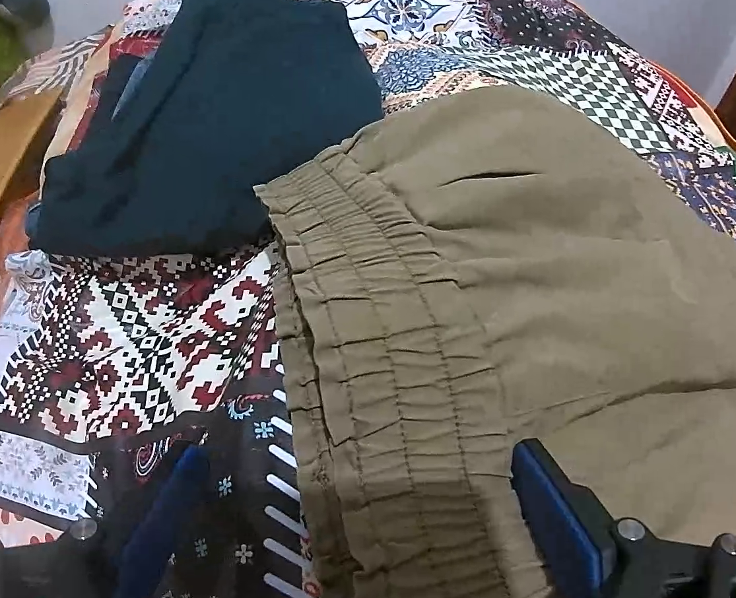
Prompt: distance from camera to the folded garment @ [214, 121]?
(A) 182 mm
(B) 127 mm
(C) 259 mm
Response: (C) 259 mm

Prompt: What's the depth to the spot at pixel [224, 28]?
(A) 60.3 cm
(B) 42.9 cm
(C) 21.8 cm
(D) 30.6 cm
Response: (D) 30.6 cm

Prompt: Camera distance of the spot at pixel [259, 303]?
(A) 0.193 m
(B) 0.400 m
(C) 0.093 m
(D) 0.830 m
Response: (A) 0.193 m

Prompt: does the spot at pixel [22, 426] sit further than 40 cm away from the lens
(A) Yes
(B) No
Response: (B) No

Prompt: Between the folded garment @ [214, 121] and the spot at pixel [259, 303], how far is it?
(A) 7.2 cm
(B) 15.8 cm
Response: (B) 15.8 cm

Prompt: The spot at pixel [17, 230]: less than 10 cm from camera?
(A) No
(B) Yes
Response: (A) No

